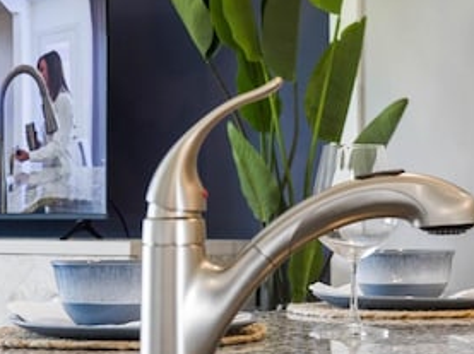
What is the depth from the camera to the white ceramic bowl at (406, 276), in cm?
184.1
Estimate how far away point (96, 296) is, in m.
1.379
